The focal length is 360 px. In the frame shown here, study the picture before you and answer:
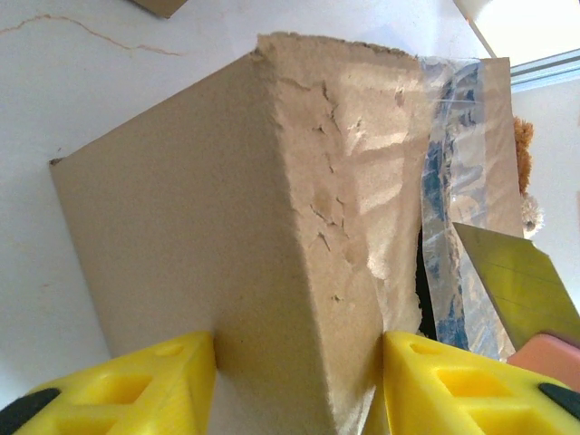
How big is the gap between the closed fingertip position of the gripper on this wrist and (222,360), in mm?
20

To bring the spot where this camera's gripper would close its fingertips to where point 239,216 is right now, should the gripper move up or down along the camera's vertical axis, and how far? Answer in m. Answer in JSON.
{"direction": "up", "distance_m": 0.035}

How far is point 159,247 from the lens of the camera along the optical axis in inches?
4.13

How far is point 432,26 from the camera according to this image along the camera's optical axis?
0.47 meters

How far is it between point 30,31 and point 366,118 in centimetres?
17.1

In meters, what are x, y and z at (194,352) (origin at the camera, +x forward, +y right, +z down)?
(0.079, -0.021, 0.030)

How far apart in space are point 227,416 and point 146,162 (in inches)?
2.96

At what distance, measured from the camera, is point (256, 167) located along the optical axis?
0.228 ft

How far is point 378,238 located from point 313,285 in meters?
0.03

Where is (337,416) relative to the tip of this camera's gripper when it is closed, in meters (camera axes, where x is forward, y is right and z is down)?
(-0.018, 0.008, 0.008)

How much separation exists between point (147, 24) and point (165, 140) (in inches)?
6.00

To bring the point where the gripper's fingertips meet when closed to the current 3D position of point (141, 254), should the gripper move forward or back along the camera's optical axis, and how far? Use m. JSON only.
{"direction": "forward", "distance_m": 0.022}

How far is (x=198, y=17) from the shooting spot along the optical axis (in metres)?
0.22

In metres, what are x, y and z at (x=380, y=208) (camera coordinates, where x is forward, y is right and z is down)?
(0.090, 0.023, -0.002)

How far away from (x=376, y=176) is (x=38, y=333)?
0.17 metres

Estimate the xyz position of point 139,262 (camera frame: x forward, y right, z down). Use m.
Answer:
(0.119, -0.051, 0.015)

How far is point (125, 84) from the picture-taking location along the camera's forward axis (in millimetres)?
193

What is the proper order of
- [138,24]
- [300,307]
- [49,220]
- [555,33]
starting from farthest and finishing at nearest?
[555,33] > [138,24] > [49,220] > [300,307]

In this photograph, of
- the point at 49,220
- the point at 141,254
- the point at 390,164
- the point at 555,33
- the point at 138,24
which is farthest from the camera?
the point at 555,33

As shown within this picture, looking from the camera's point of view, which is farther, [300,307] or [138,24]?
[138,24]

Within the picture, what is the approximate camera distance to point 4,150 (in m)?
0.16

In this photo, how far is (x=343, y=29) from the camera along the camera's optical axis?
331mm

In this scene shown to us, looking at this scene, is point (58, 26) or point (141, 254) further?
point (58, 26)

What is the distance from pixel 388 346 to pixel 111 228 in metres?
0.10

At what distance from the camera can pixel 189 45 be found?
0.22 metres

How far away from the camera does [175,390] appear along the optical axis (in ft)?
0.22

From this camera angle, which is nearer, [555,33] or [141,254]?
[141,254]
